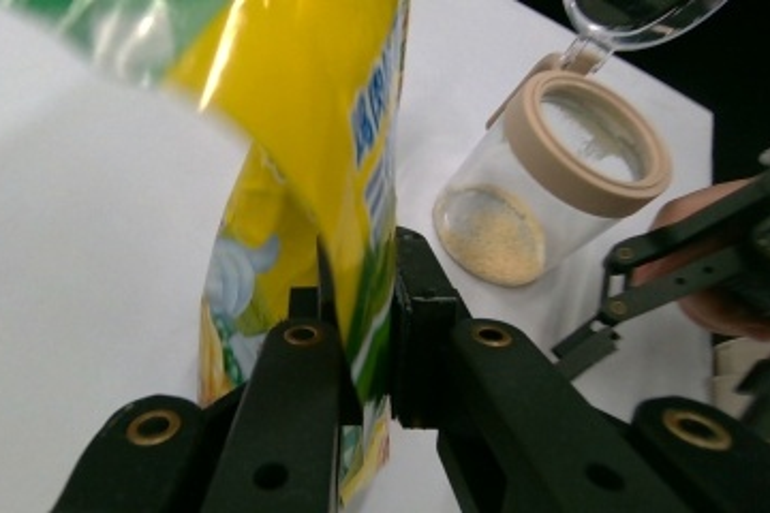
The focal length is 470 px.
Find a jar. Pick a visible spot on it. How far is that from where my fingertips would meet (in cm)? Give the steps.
Where the fingertips would meet: pixel (362, 264), depth ~ 11.2 cm
Jar: pixel (565, 167), depth ~ 19.6 cm
Forward = object depth - fingertip depth = 19.6 - 11.2 = 8.4 cm
Right of the fingertips ~ 9.4 cm
Down from the fingertips ~ -4.0 cm
Distance = sqrt(forward**2 + right**2 + down**2) = sqrt(8.4**2 + 9.4**2 + (-4.0)**2) = 13.2 cm
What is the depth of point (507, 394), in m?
0.061
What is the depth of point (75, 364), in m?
0.190
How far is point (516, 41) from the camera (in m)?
0.417
